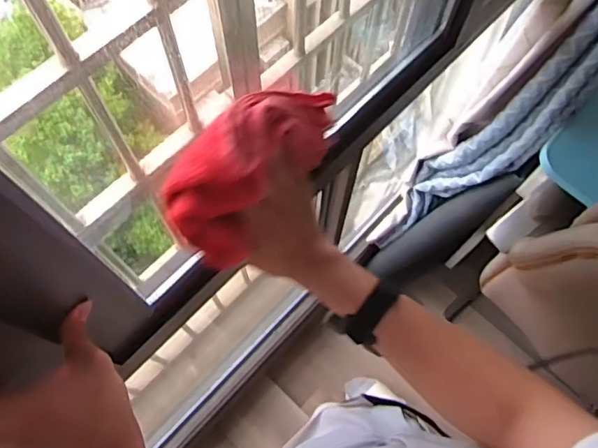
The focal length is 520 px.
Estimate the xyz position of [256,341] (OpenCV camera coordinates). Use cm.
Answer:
(-11.5, 31.5, 139.5)

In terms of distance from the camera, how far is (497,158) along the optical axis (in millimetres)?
1149

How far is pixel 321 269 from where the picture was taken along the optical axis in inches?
19.07

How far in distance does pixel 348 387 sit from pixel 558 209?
760 millimetres

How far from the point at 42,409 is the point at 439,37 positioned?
23.60 inches

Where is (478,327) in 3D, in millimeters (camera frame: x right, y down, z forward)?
(544, 315, 1583)

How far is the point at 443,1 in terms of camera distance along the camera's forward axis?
2.052 feet

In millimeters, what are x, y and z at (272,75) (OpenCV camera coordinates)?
(-42, -241, 845)

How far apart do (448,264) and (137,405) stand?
994 millimetres

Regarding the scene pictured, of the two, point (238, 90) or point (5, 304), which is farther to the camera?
point (238, 90)

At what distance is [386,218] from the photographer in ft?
4.826

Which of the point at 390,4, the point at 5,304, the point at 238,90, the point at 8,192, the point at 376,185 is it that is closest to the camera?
the point at 8,192

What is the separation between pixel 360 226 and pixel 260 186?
1.120 metres

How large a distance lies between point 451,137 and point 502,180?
6.34 inches

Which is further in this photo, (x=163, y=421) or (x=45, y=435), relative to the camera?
(x=163, y=421)

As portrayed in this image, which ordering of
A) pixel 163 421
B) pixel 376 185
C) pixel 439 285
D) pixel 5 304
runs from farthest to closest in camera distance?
pixel 439 285 > pixel 376 185 > pixel 163 421 > pixel 5 304

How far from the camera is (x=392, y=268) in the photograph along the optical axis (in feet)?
4.994

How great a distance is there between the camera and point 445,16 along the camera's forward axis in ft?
2.127

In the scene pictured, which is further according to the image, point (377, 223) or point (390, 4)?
point (377, 223)

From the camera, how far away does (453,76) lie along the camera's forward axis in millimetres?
1164

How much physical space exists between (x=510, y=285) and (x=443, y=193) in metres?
0.335

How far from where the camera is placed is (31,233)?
0.320m

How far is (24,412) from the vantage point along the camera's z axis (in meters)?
0.356
